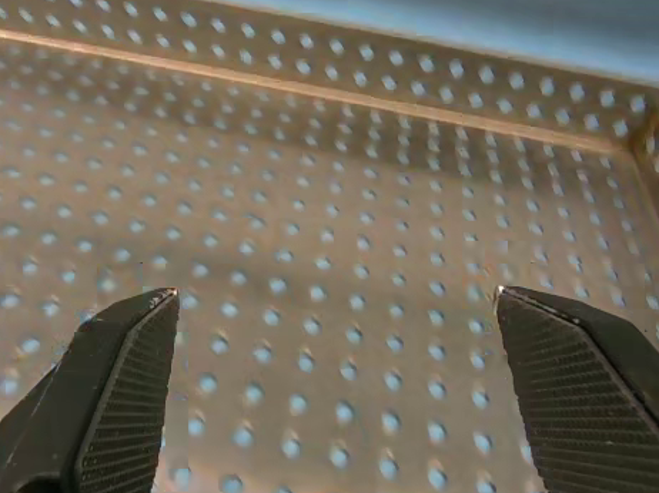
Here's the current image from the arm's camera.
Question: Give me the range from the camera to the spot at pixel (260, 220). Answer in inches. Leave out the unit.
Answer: 9.4

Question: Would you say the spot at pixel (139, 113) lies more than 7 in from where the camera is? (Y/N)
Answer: Y

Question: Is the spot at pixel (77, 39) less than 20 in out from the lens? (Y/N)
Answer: Y

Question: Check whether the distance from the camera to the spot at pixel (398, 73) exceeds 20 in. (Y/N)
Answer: N

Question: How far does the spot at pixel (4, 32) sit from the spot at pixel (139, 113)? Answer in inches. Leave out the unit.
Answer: 4.1

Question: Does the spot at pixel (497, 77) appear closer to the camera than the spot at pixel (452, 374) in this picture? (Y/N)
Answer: N

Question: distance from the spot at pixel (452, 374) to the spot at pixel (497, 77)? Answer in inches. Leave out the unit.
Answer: 6.9

